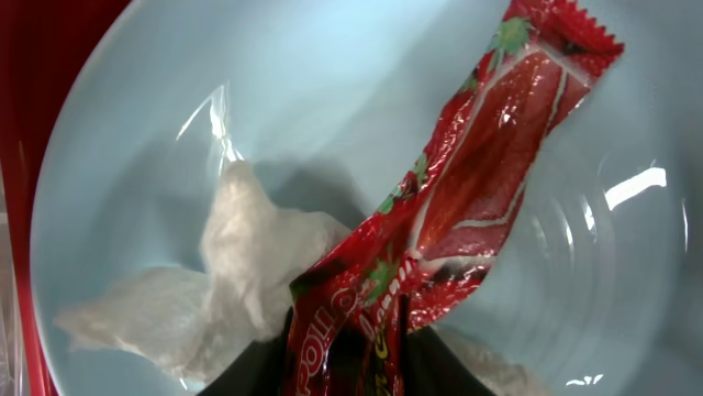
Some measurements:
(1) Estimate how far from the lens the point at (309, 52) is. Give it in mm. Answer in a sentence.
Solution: That's 86 millimetres.
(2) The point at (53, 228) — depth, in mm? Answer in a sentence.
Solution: The camera is 81 millimetres from the point at (53, 228).
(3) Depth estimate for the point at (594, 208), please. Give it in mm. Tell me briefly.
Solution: Roughly 96 millimetres from the viewpoint.
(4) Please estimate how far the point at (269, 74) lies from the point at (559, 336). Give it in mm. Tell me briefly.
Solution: Approximately 109 millimetres.
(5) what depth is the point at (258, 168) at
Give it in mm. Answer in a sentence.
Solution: It's roughly 92 millimetres from the lens.
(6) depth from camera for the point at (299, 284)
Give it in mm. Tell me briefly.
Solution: Around 86 millimetres.
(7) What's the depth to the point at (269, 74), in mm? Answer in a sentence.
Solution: I'd say 87 millimetres.
